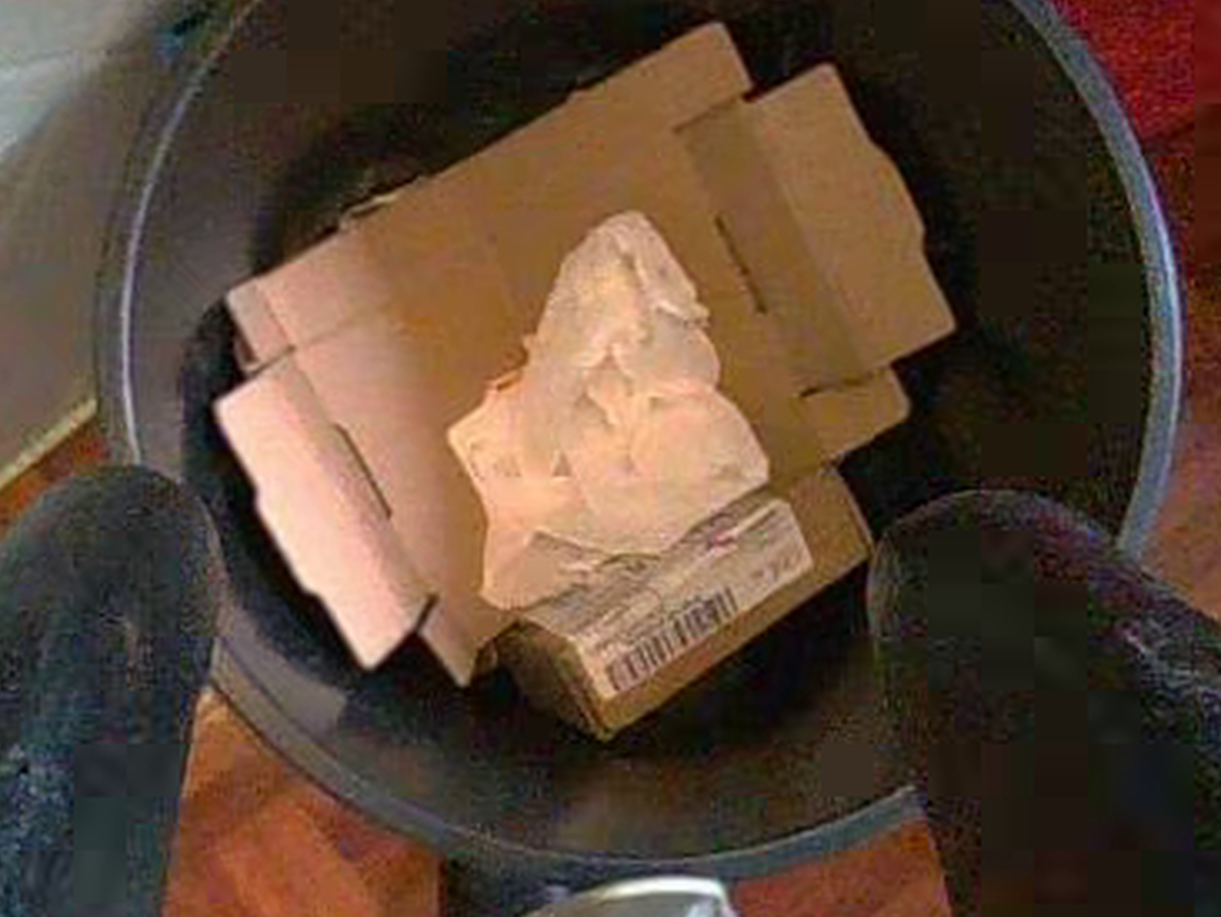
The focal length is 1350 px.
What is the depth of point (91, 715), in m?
0.071
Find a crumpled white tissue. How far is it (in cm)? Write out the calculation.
Pixel: (605, 411)
Edge pixels: (460, 463), (716, 350)
Size in the image = sqrt((716 - 460)^2 + (463 - 350)^2) = 280 px
Actual size: about 10.0 cm
Distance = focal length * actual size / size in the image = 1350 * 10.0 / 280 = 48.2 cm
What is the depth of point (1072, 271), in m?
0.387
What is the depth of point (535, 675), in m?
0.483
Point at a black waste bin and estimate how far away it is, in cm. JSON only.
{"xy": [1052, 208], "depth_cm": 38.9}
